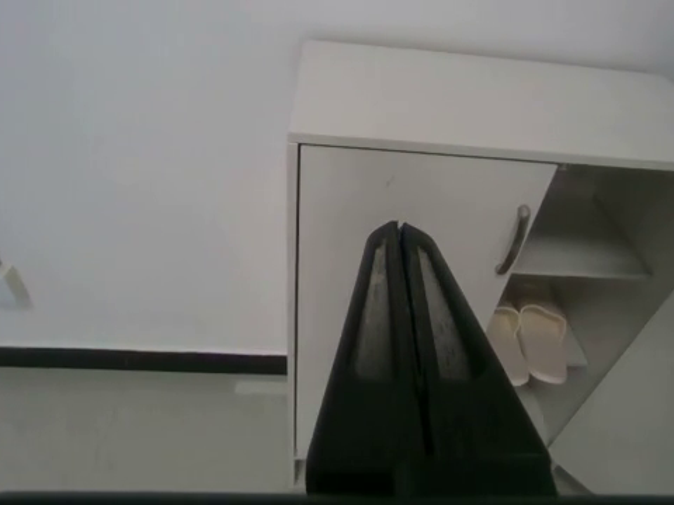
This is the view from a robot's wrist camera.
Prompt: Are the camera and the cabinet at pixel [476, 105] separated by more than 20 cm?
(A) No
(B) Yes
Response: B

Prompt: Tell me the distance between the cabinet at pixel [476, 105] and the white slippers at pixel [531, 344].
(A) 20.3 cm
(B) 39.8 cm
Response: B

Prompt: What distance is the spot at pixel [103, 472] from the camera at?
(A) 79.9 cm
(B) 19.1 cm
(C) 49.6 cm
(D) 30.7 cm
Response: A

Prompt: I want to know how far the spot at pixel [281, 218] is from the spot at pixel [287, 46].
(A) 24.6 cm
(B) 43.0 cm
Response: A

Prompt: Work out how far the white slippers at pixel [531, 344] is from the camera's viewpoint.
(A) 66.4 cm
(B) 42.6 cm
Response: A

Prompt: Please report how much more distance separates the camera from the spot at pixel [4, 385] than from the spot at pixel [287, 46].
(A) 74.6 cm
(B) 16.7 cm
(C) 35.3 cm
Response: C

